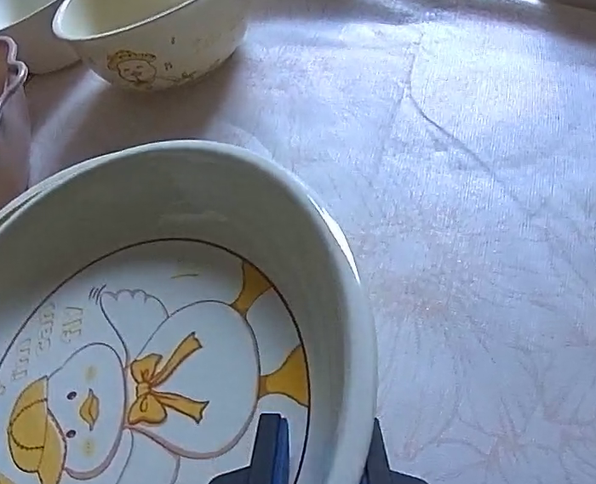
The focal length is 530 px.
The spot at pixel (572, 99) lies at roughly 220 millimetres from the camera.
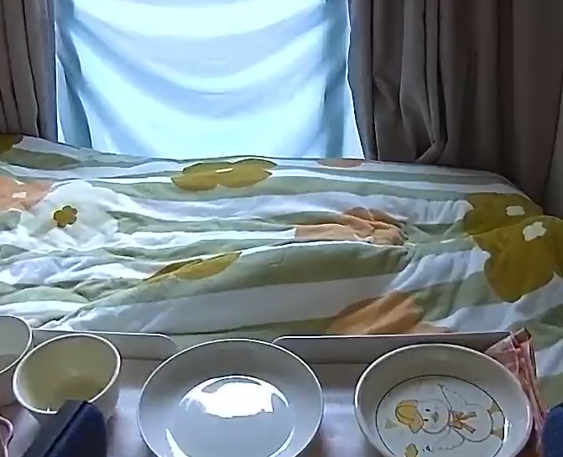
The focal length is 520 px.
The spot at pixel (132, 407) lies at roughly 498 millimetres from the camera.
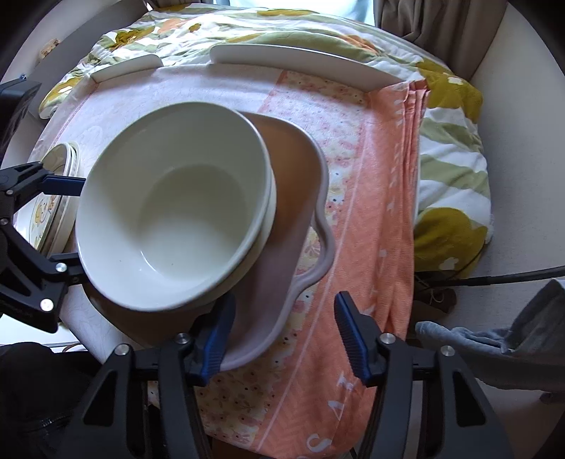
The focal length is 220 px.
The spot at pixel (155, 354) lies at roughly 68 millimetres from the camera.
